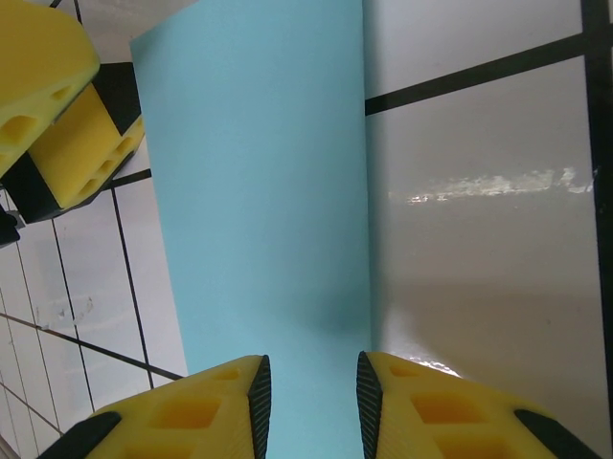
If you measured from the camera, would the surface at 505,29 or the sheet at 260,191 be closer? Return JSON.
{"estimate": "surface at 505,29"}
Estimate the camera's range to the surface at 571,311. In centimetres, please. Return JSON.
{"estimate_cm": 7.7}
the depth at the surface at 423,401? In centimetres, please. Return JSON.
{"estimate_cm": 7.0}
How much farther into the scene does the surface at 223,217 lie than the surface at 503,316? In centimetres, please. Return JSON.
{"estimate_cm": 4.6}
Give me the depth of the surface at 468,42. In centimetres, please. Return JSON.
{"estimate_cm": 8.1}
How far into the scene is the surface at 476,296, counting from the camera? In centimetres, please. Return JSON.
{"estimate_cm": 8.9}
